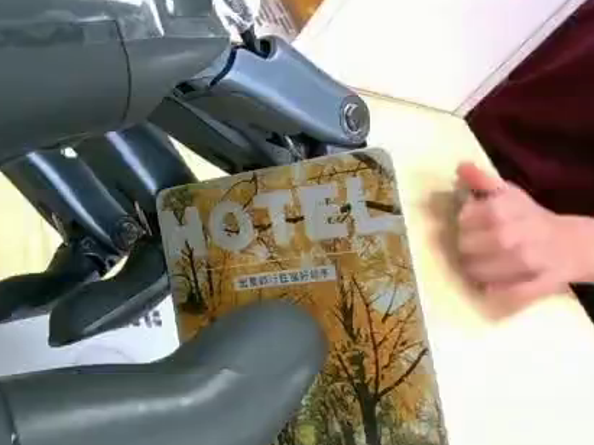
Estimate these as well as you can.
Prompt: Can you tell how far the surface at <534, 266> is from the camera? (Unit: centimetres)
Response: Roughly 36.9 centimetres.

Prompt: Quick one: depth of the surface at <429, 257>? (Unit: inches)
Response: Roughly 14.7 inches.

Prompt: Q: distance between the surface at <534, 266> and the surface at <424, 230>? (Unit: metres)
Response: Roughly 0.070 metres.

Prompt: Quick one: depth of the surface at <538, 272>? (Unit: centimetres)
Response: Roughly 37.3 centimetres.

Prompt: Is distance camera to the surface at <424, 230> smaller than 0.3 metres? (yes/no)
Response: No.

